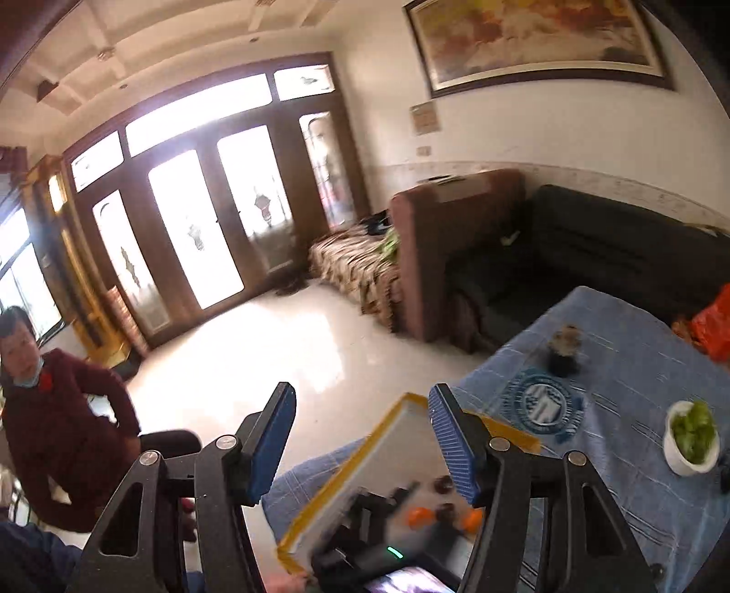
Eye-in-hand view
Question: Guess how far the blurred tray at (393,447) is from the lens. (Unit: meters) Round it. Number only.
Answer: 0.4

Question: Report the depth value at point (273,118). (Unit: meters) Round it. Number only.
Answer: 2.4

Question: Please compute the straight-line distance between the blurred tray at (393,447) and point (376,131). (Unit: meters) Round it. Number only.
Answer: 3.1

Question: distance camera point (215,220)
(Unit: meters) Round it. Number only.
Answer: 2.5

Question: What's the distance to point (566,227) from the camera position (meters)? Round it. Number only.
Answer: 1.2

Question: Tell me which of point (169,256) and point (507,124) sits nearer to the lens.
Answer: point (507,124)

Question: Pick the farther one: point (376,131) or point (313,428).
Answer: point (376,131)

